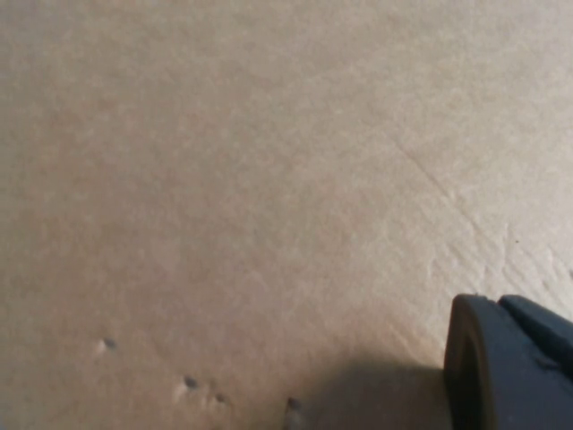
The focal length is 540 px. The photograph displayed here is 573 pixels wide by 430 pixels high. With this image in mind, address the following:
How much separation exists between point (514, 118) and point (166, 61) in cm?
10.7

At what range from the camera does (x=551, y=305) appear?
0.136 metres

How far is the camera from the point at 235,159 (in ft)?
0.441

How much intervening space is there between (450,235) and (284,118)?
0.174 feet

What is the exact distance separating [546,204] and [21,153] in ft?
0.446

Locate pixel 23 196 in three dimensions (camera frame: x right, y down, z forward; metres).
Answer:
(-0.055, -0.005, 0.115)

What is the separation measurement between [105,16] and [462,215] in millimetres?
110

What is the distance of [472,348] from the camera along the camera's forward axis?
9.7cm

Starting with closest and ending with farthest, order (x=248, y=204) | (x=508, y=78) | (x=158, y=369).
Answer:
1. (x=158, y=369)
2. (x=248, y=204)
3. (x=508, y=78)

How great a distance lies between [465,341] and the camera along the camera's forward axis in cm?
10.3

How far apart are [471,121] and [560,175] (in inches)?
1.19

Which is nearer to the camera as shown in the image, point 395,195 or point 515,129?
point 395,195

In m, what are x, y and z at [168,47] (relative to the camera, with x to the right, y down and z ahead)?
(-0.033, -0.047, 0.149)

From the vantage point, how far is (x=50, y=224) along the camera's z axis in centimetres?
11.3

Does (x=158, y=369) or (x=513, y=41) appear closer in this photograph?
(x=158, y=369)

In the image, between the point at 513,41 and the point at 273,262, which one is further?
the point at 513,41

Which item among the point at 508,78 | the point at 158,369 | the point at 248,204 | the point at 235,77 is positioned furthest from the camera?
the point at 508,78

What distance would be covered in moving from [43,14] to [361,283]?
108 mm

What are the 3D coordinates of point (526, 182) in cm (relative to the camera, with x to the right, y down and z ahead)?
(6.9, -1.1, 15.8)

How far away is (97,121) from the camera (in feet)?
0.426

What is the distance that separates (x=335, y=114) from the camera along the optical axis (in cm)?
15.2

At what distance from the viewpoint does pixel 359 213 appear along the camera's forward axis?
13.5 centimetres

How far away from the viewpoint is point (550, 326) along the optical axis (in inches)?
3.93
